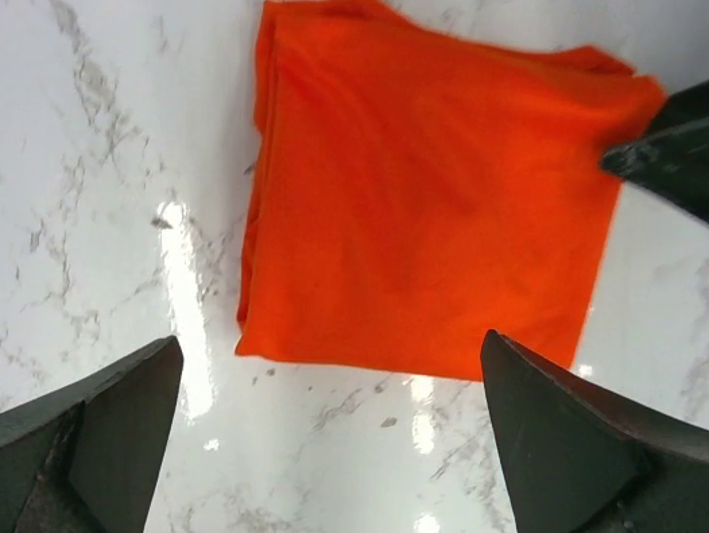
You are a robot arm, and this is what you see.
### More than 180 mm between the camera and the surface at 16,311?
yep

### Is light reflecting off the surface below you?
Yes, there are bright reflections on the glossy surface.

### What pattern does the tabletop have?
White with grey marble-like veins

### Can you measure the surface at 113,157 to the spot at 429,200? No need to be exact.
178 mm

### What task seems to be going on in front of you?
A piece of orange-red cloth seems to be being folded on the table.

